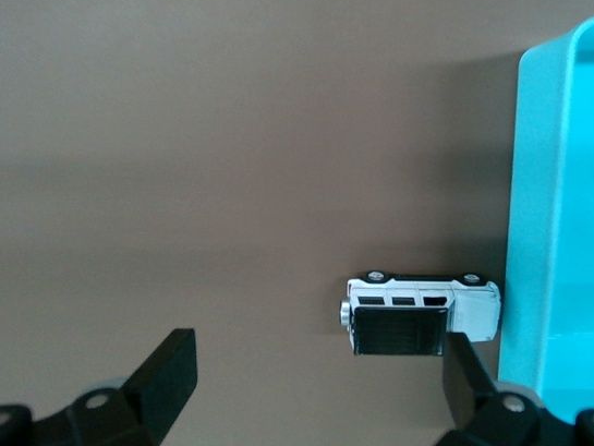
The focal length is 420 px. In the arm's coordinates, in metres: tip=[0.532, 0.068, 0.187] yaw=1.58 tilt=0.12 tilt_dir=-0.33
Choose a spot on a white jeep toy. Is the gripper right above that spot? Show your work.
White jeep toy: pixel (420, 312)
Where the gripper would land: (344, 207)
Offset right in the image ≈ 0.057 m
Offset up in the image ≈ -0.070 m
Image right, in the arm's axes = (cos(yaw), sin(yaw)) = (cos(1.58), sin(1.58)) = (-0.009, 1.000)
Image up, in the arm's axes = (-sin(yaw), cos(yaw)) = (-1.000, -0.009)
Move = offset right × image right + offset up × image up = 0.057 × (-0.009, 1.000) + (-0.070) × (-1.000, -0.009) = (0.069, 0.058) m
Target = tip + move = (0.532, 0.068) + (0.069, 0.058) = (0.601, 0.126) m
Distance to move = √(0.069² + 0.058²) = 0.090 m
Lined up (within 0.02 m)? 0.090 ≥ 0.02, so no
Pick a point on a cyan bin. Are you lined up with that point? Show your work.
Cyan bin: pixel (534, 206)
Where the gripper would land: (344, 207)
Offset right in the image ≈ 0.127 m
Offset up in the image ≈ 0.019 m
Image right, in the arm's axes = (cos(yaw), sin(yaw)) = (cos(1.58), sin(1.58)) = (-0.009, 1.000)
Image up, in the arm's axes = (-sin(yaw), cos(yaw)) = (-1.000, -0.009)
Move = offset right × image right + offset up × image up = 0.127 × (-0.009, 1.000) + 0.019 × (-1.000, -0.009) = (-0.020, 0.127) m
Target = tip + move = (0.532, 0.068) + (-0.020, 0.127) = (0.512, 0.195) m
Distance to move = √((-0.020)² + 0.127²) = 0.129 m
Lined up (within 0.02 m)? 0.129 ≥ 0.02, so no
